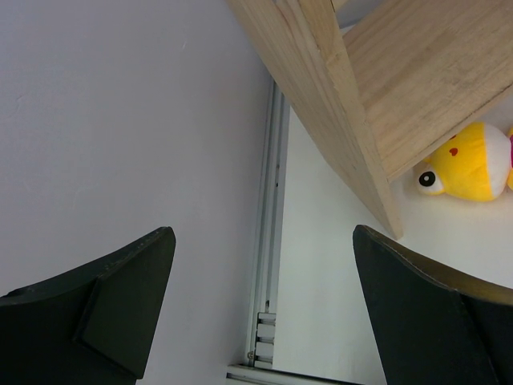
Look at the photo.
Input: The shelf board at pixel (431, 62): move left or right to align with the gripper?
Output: left
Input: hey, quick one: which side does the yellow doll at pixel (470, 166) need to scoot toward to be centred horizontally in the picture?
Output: left
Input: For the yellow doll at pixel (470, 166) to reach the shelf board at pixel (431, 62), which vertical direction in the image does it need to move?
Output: up
